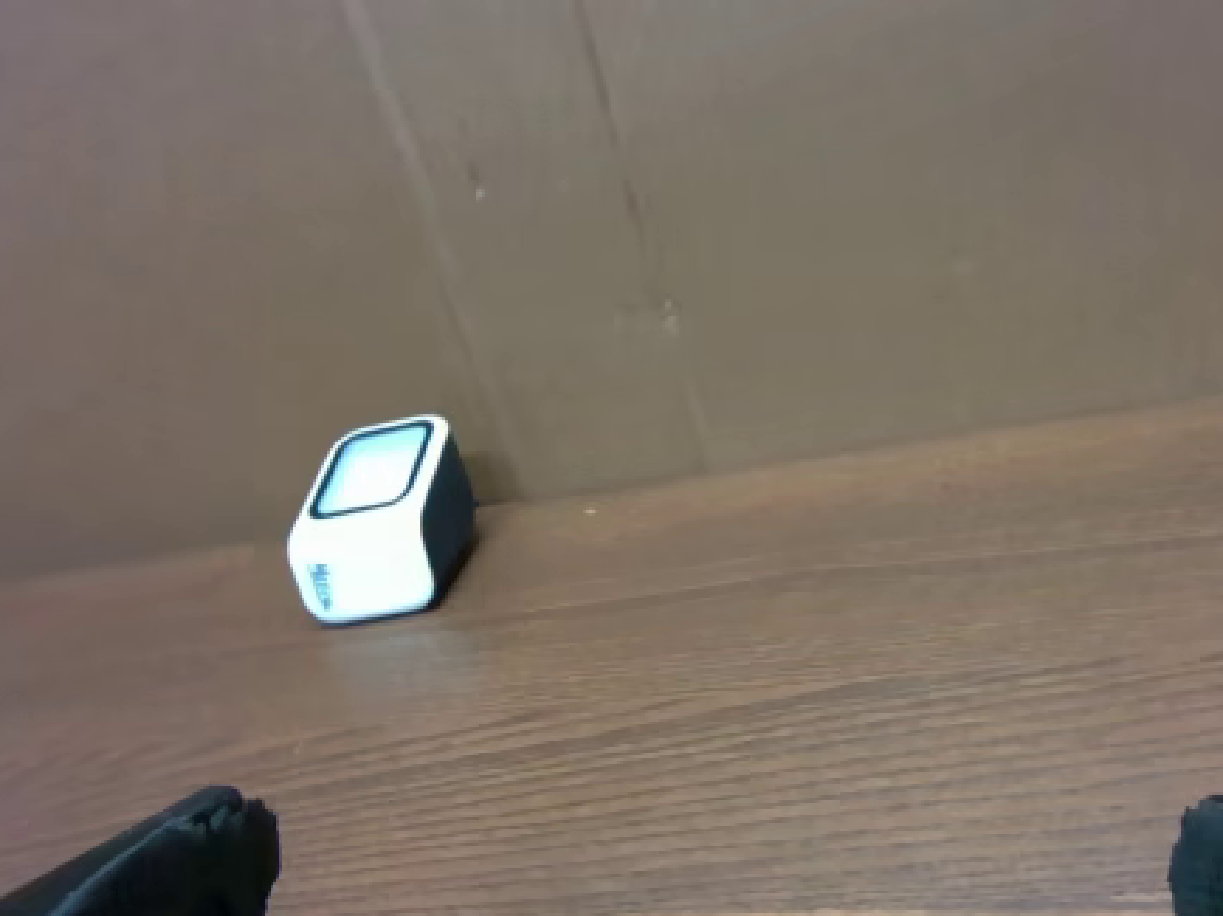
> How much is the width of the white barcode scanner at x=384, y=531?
About 0.118 m.
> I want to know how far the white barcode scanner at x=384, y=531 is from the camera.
About 0.550 m.
